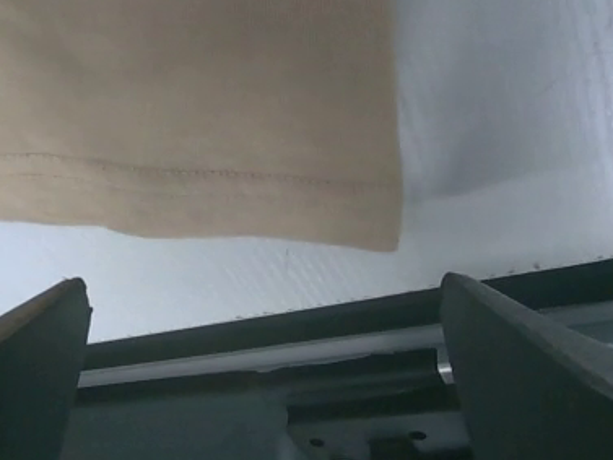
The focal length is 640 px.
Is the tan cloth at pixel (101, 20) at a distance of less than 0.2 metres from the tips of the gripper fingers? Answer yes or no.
Yes
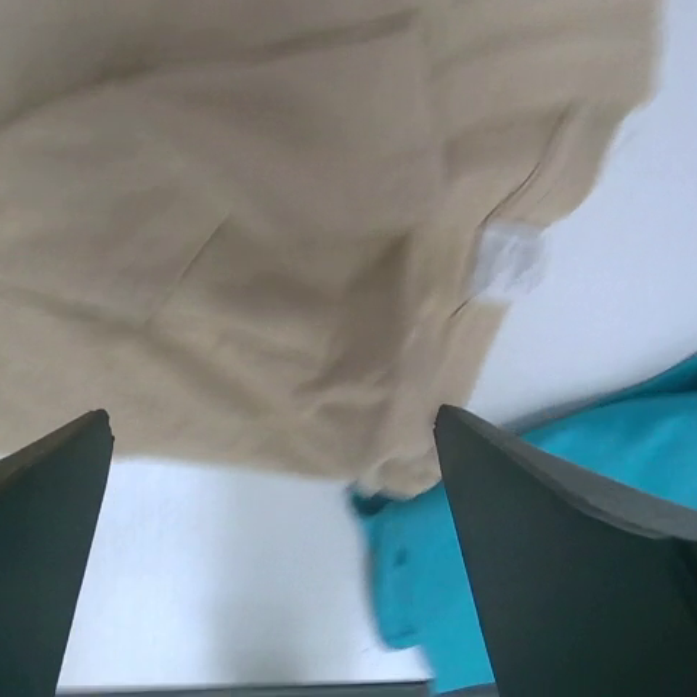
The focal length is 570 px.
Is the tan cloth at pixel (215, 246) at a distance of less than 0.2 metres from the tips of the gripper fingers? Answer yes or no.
Yes
